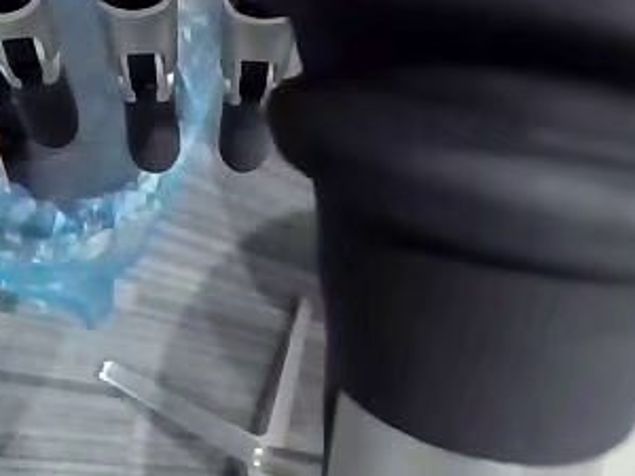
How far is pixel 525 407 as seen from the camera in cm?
7.4

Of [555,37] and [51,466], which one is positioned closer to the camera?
[555,37]

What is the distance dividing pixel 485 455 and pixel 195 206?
720 mm

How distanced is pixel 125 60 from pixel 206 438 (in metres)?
0.657

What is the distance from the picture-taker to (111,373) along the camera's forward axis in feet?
2.227

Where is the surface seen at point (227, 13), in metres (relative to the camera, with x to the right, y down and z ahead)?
(-0.020, -0.048, 0.136)

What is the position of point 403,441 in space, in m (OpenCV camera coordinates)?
(0.010, 0.024, 0.077)

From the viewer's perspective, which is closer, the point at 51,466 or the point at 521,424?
the point at 521,424

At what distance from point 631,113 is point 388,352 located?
0.116 feet

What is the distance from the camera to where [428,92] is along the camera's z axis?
66mm

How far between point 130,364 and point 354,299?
0.672 metres

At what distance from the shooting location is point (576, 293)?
0.238ft

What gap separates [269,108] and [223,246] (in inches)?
28.67

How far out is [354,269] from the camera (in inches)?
2.92

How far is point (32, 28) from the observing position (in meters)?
0.132

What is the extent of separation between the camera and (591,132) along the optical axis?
0.064 meters

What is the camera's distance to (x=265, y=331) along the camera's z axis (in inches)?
32.93

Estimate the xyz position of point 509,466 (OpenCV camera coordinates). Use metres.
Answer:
(0.022, 0.027, 0.077)

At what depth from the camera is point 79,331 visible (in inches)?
25.99

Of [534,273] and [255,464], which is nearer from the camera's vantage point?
[534,273]

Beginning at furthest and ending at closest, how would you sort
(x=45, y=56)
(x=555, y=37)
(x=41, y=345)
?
(x=41, y=345) > (x=45, y=56) > (x=555, y=37)

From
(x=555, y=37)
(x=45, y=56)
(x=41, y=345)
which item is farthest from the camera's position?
(x=41, y=345)

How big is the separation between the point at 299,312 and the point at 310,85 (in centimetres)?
80.7
